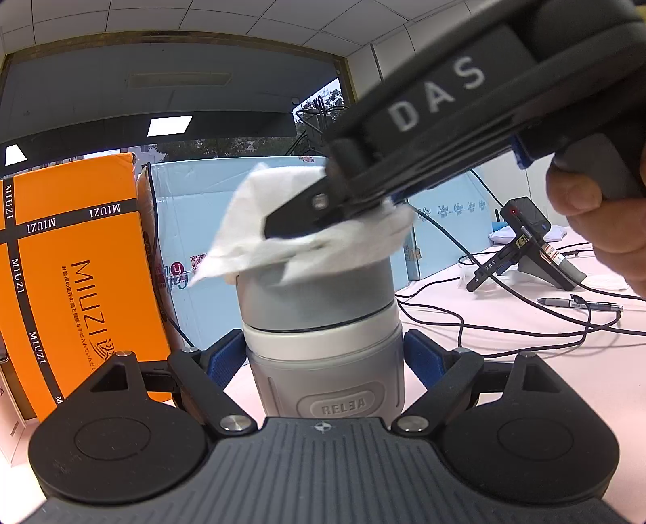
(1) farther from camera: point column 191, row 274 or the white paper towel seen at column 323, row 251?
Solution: Farther: point column 191, row 274
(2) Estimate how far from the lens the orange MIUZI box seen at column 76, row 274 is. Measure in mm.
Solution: Its depth is about 244 mm.
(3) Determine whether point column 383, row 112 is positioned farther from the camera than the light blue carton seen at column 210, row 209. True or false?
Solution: False
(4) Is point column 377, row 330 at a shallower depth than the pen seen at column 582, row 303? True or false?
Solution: True
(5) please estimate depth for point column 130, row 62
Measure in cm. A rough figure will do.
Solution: Close to 186 cm.
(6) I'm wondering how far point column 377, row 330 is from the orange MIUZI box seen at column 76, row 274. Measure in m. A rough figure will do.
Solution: approx 0.31 m
